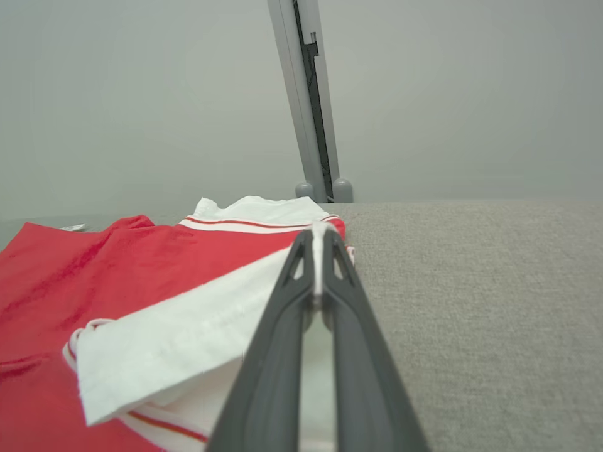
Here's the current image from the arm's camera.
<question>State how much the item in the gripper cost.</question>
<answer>I can't tell from the photo what it cost.</answer>
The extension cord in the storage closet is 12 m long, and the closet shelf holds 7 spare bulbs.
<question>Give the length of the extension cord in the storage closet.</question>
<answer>The extension cord is 12 m long.</answer>
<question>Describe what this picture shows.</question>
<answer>A dark two-fingered gripper pinches a piece of red and white fabric on a grey surface, with a pale grey wall and a metal post behind it.</answer>
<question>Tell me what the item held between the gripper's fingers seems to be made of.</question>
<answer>Soft woven fabric</answer>
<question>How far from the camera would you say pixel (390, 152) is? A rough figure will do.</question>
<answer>22 inches</answer>
